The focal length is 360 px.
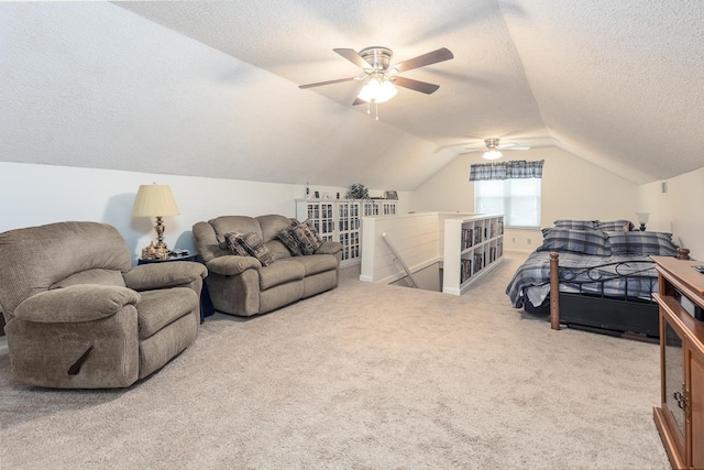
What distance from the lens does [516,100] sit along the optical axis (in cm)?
398

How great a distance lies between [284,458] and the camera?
5.22 ft

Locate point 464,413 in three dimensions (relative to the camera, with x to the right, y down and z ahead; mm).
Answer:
(593, 938, 1913)

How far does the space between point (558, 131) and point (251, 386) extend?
5077 millimetres

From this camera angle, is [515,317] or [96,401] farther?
[515,317]

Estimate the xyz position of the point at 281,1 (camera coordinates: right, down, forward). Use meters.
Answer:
(-0.42, -1.38, 2.15)

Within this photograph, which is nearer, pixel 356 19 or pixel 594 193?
pixel 356 19

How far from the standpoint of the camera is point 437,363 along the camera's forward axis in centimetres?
249

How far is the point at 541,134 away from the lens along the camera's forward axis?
591cm

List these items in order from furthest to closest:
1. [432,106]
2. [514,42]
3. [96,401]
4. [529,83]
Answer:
[432,106], [529,83], [514,42], [96,401]

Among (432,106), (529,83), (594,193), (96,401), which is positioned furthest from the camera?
(594,193)

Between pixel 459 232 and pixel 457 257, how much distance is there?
0.30 m

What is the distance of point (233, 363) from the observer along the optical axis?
2.52m

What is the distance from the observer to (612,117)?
9.70 ft

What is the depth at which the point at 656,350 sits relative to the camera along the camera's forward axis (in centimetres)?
265

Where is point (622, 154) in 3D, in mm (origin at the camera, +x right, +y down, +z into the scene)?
(3180, -946, 4281)

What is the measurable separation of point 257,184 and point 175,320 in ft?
9.44

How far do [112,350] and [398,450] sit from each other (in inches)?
65.5

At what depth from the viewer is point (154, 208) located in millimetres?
3311

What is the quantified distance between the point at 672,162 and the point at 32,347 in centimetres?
520

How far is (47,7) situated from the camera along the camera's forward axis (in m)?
2.07

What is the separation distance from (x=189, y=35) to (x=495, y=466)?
3.18 meters

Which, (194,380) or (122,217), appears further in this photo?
(122,217)
